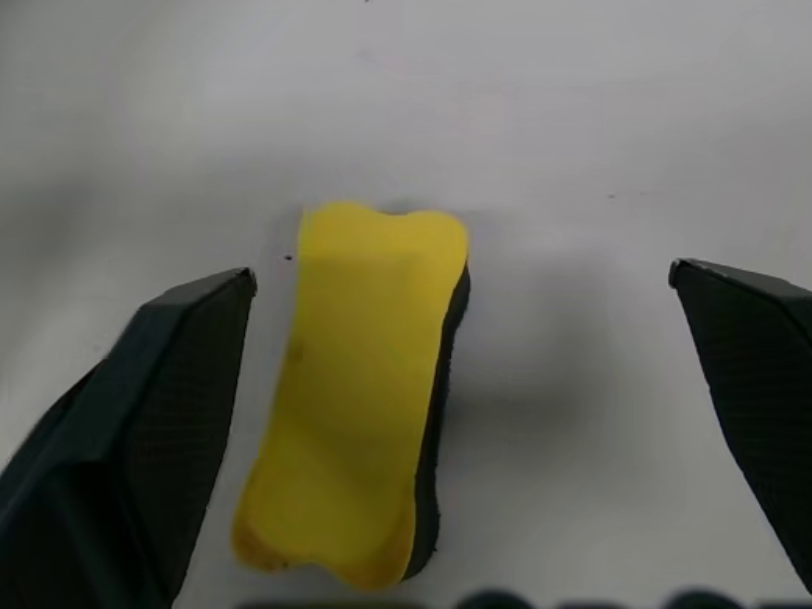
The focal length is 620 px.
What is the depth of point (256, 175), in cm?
14.7
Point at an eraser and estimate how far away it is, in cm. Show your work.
Location: (358, 389)
Endpoints: (322, 567), (369, 208)
Apparent size = √((369 − 322)² + (567 − 208)²) = 362 px
True size ≈ 6.3 cm
Depth = focal length × true size / apparent size = 620 × 6.3 / 362 = 10.8 cm
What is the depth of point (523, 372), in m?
0.123
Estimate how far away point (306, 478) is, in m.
0.101
